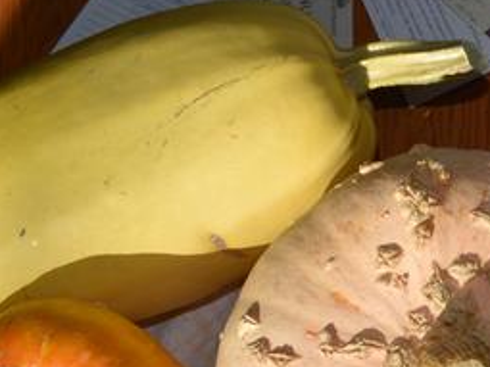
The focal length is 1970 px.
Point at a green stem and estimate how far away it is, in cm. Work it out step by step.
Position in the image: (404, 62)
Edge pixels: (339, 68), (479, 56)
Size in the image = √((479 − 339)² + (68 − 56)²) = 141 px
Actual size ≈ 7.3 cm
Depth = focal length × actual size ÷ size in the image = 1970 × 7.3 ÷ 141 = 102.0 cm
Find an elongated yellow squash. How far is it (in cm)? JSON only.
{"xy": [143, 158], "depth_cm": 96.9}
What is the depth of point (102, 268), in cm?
98.8
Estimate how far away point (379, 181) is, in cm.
95.7
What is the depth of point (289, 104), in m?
0.984
